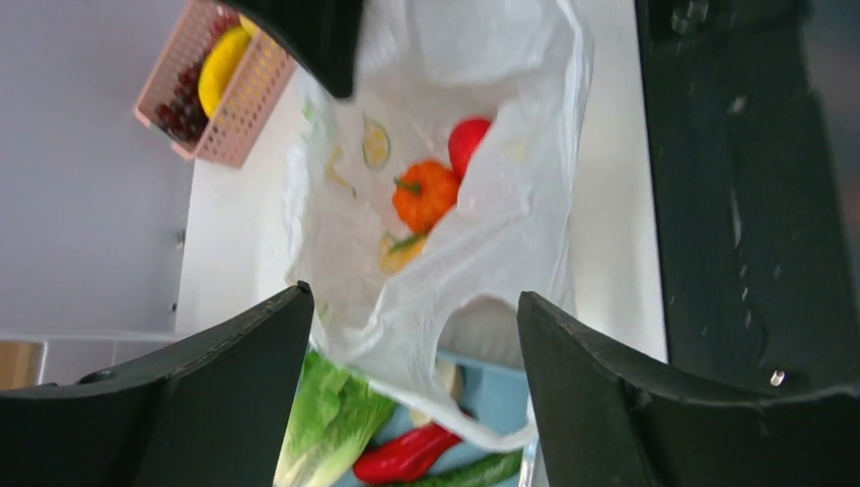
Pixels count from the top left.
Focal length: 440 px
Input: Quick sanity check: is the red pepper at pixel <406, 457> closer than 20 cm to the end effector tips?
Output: no
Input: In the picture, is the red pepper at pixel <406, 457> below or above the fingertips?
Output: below
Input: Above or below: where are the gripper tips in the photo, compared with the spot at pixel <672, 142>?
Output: below
